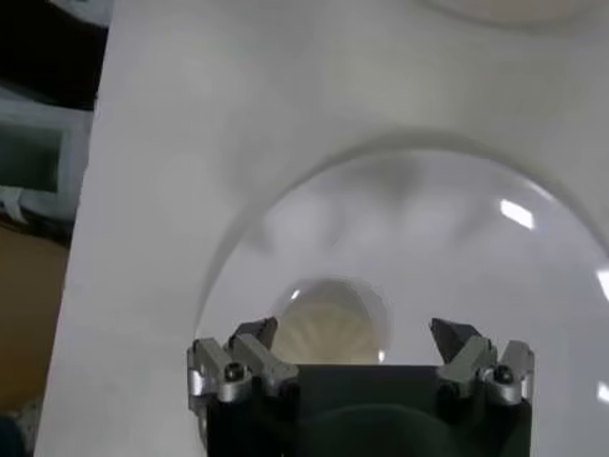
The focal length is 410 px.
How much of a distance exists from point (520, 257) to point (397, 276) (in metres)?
0.10

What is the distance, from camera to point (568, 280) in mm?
293

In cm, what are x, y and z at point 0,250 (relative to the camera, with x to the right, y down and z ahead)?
(-75.6, 5.4, 106.7)

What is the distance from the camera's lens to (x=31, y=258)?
1.06m

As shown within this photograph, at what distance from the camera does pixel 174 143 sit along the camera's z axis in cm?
31.1

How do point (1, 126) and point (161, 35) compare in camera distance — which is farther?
point (1, 126)

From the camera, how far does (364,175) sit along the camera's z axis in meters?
0.29

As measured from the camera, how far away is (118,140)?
1.024 ft

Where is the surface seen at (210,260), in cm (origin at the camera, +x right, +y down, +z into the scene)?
(-6.9, 2.3, 30.5)

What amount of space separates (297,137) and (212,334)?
15.6 centimetres

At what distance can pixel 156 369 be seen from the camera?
0.30 meters

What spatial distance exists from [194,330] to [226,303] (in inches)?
1.37

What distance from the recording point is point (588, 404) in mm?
290

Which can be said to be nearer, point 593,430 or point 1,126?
point 593,430

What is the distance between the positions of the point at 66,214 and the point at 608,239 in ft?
2.95

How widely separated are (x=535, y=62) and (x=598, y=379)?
25.1 centimetres

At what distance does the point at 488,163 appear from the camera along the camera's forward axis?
29.4cm

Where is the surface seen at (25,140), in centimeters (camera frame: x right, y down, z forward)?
(-54.0, -17.0, 82.8)

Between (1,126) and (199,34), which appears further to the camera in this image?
(1,126)

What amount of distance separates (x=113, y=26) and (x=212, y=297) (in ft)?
0.72

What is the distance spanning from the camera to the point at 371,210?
0.972 feet
